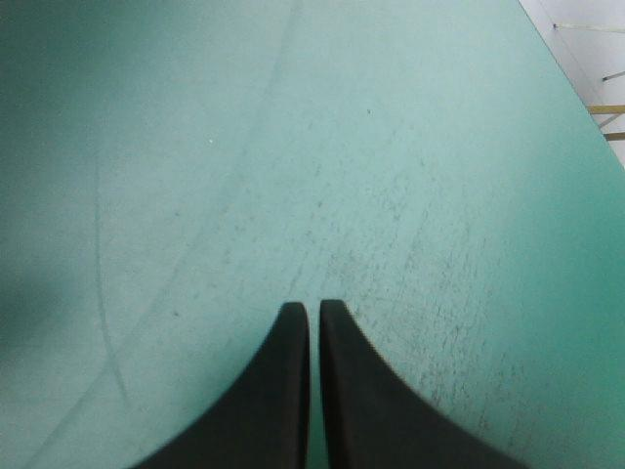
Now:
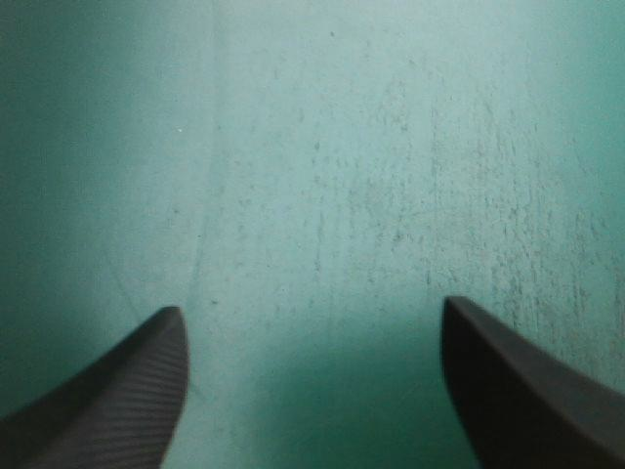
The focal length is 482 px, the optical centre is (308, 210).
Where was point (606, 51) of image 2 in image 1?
[573, 219]
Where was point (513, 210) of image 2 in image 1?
[457, 327]
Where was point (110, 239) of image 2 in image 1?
[107, 217]
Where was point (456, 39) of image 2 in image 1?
[463, 159]
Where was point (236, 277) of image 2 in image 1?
[205, 298]
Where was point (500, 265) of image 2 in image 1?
[430, 373]
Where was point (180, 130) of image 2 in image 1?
[210, 141]
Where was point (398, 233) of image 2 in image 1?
[358, 310]
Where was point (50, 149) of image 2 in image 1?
[87, 110]
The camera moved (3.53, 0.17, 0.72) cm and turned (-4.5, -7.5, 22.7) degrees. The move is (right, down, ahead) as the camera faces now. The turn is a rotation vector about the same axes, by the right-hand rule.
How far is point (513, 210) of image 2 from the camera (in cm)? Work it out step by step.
Same point in image 1: (457, 327)
Lens distortion: small
With the camera's turn undone = (457, 327) rotated by (4.5, 7.5, -22.7) degrees = (554, 212)
Disparity in x = 554 - 513 = 41 px
Pixels from centre = 554 - 308 = 246 px
Depth = (focal length · move right - pixels from centre · move ahead) / disparity = (482 · 3.53 - 246 · 0.72) / 41 = (1701.46 - 177.12) / 41 = 1524.34 / 41 = 37.2 cm
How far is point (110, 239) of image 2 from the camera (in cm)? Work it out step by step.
Same point in image 1: (107, 217)
Lens distortion: small
With the camera's turn undone = (107, 217) rotated by (4.5, 7.5, -22.7) degrees = (187, 242)
Disparity in x = 187 - 110 = 77 px
Pixels from centre = 187 - 308 = -121 px
Depth = (focal length · move right - pixels from centre · move ahead) / disparity = (482 · 3.53 - (-121) · 0.72) / 77 = (1701.46 - (-87.12)) / 77 = 1788.58 / 77 = 23.2 cm
